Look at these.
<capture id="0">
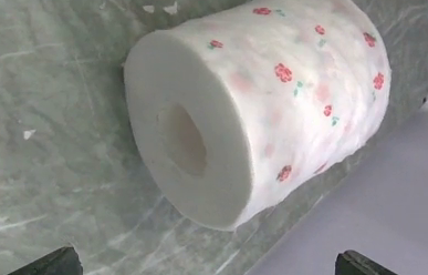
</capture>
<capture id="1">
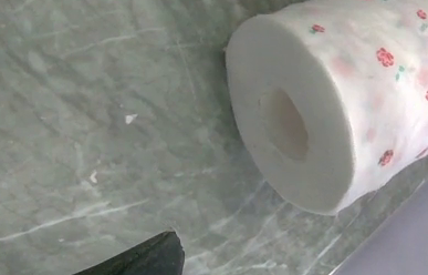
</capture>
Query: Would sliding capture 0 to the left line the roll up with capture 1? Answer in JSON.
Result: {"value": "no"}
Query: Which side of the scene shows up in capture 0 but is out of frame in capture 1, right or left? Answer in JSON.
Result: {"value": "right"}
